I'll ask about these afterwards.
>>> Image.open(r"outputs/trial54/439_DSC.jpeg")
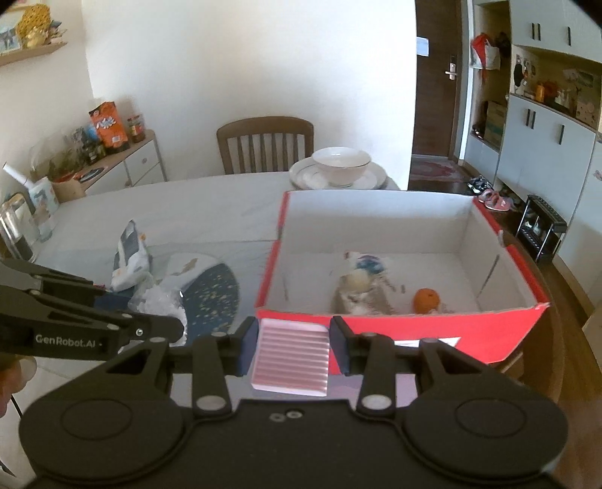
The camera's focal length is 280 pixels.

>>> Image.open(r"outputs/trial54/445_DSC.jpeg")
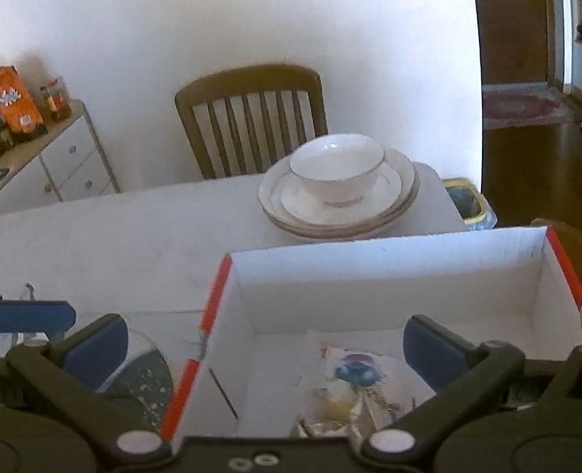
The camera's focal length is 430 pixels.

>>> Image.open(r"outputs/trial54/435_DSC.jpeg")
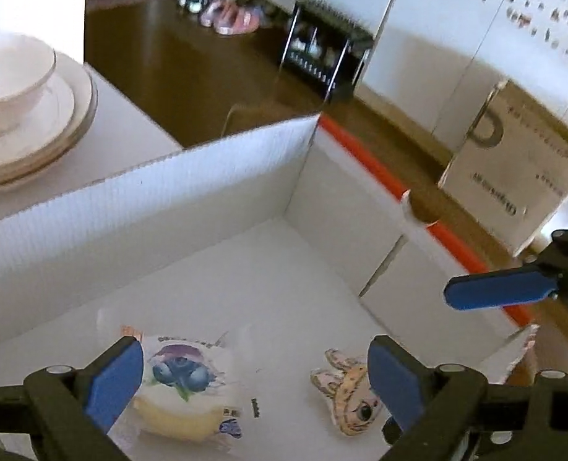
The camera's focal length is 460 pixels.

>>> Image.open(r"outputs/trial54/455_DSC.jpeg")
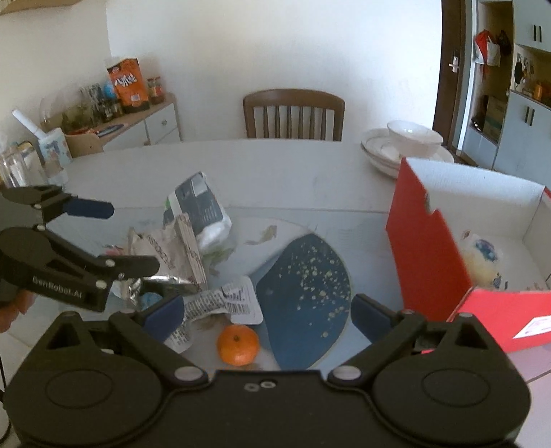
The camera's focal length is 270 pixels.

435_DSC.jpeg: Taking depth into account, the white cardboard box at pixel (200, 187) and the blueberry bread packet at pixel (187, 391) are 12.9 centimetres apart.
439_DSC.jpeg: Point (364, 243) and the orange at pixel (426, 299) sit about 13.9 centimetres from each other.
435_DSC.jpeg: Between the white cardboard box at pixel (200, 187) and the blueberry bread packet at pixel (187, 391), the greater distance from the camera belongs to the white cardboard box.
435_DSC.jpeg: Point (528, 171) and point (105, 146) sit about 149.1 centimetres from each other.
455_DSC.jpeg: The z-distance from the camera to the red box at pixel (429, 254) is 21.2 centimetres.
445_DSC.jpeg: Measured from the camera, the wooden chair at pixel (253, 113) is 127.4 centimetres away.
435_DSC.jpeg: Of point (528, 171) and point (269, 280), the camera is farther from point (528, 171).
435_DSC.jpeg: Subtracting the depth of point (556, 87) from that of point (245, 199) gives -106.7 centimetres.
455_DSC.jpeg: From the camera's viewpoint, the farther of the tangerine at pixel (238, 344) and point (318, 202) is point (318, 202).
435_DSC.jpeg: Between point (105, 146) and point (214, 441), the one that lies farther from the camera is point (105, 146).
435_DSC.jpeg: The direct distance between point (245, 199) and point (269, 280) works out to 6.5 centimetres.
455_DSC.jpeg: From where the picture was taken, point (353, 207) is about 40.5 centimetres away.
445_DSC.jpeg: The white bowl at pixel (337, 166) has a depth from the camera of 52.5 centimetres.
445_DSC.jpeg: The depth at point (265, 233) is 56.9 centimetres.
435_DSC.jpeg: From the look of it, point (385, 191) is 31.3 centimetres from the camera.
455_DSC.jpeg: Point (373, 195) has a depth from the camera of 43.2 centimetres.
